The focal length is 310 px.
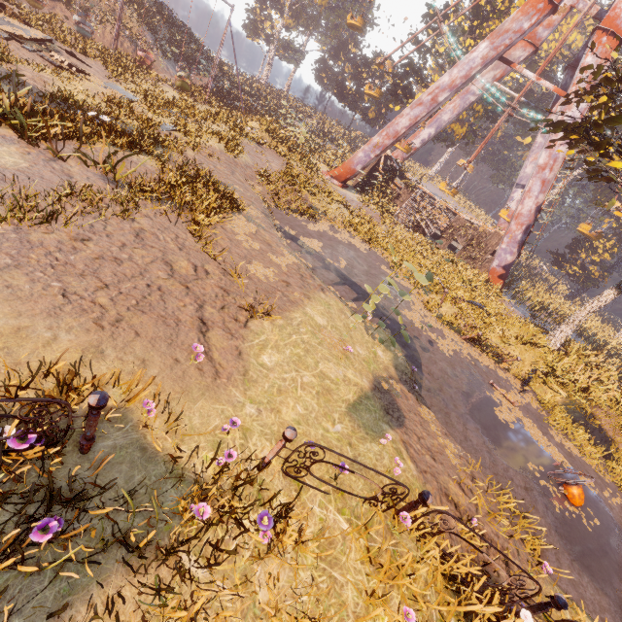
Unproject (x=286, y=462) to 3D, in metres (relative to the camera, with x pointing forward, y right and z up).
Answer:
(3.94, -0.31, -1.91)

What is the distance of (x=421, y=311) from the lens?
13727 millimetres

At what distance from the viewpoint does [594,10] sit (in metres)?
21.7

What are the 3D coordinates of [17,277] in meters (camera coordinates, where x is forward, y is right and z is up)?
(4.48, -4.22, 0.48)

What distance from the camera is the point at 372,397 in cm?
667

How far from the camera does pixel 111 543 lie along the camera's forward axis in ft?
8.68

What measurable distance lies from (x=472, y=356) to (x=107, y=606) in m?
13.4

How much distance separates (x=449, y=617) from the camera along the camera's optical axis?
3.35 m

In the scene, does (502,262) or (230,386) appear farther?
(502,262)

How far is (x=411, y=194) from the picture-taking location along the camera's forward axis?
26406 millimetres

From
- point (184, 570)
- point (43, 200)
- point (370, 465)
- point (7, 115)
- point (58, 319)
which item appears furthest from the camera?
point (7, 115)

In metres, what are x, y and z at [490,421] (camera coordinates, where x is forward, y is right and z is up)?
(9.42, 5.43, -3.34)

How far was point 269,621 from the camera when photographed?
295 centimetres

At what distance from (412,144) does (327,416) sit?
29.0m

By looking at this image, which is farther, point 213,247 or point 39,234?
point 213,247

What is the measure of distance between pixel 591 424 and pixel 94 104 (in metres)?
22.2

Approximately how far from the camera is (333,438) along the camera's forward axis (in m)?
5.02

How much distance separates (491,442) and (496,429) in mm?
917

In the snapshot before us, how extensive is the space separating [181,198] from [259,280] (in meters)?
2.98

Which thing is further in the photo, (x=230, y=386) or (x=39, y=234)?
(x=39, y=234)

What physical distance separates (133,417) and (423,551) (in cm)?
410

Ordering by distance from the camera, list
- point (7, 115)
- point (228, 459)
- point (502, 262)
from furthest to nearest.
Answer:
1. point (502, 262)
2. point (7, 115)
3. point (228, 459)

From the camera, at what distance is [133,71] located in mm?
17984
